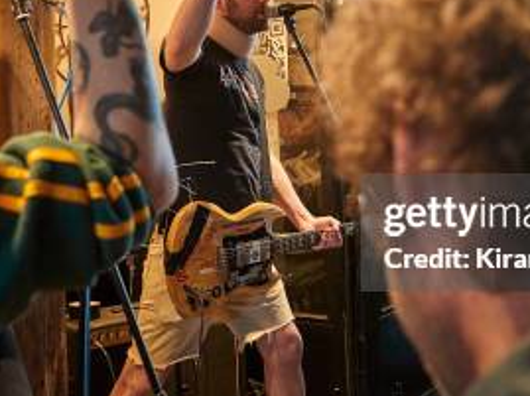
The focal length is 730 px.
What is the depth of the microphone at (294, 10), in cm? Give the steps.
Opposite edges: (269, 13), (319, 6)
Real span parallel to the image plane ≈ 19.2 cm
Span in pixels = √((319 − 269)² + (13 − 6)²) = 50 px
Distance from the camera = focal length × real span ÷ span in pixels = 730 × 19.2 ÷ 50 = 280.3 cm
